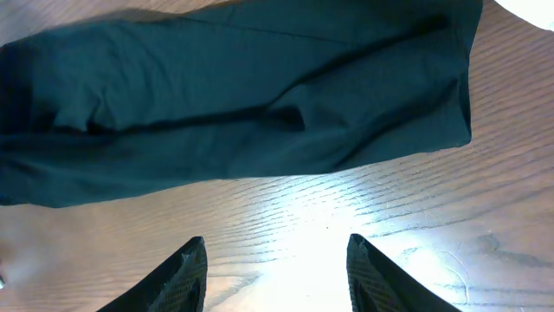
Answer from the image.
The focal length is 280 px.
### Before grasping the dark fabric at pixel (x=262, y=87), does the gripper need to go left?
yep

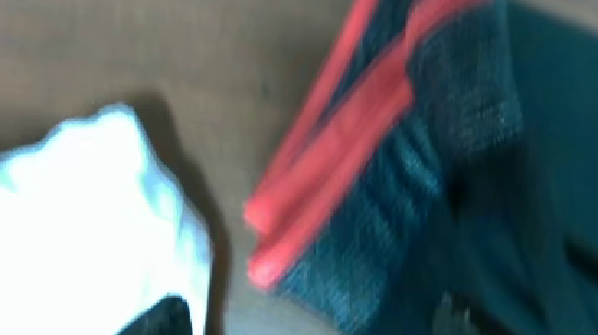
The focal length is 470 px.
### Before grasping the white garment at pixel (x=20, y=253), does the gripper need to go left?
yep

